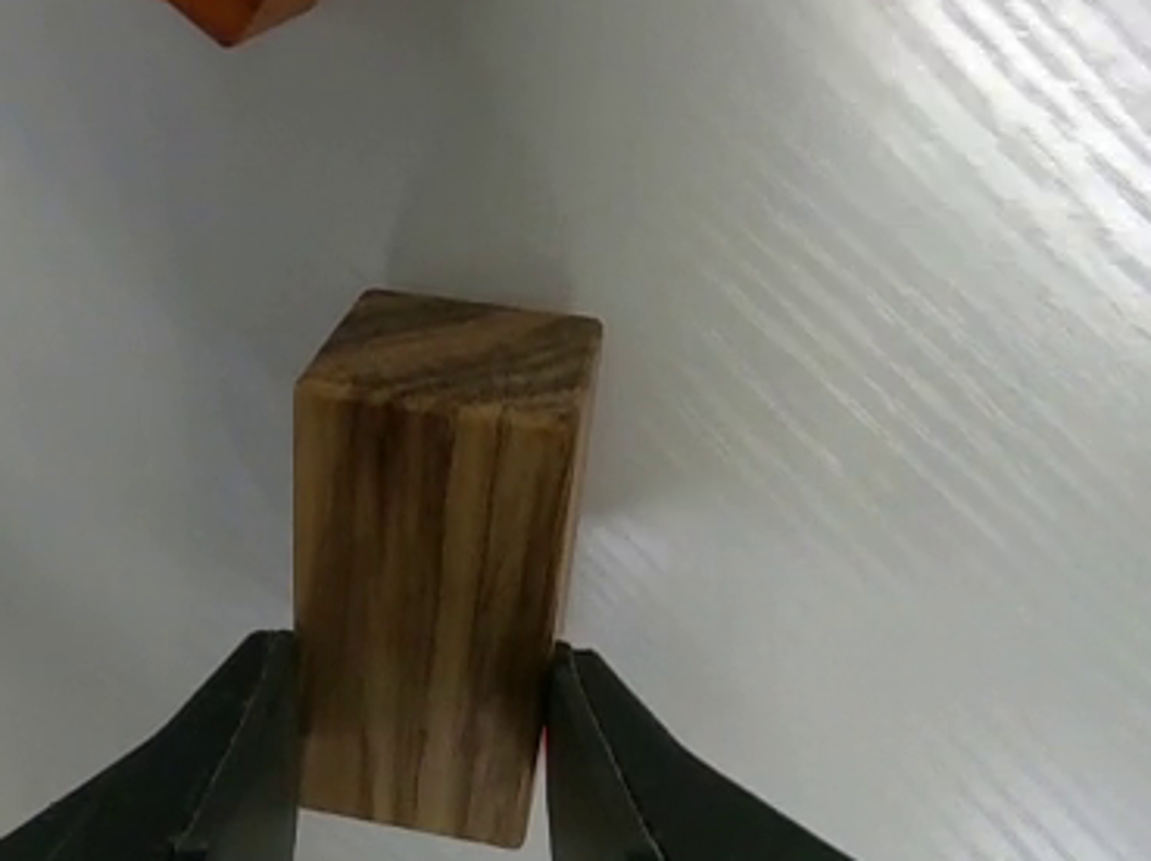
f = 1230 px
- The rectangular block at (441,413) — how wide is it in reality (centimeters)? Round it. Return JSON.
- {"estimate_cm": 3}
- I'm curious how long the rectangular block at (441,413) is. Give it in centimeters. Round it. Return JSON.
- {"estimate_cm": 6}
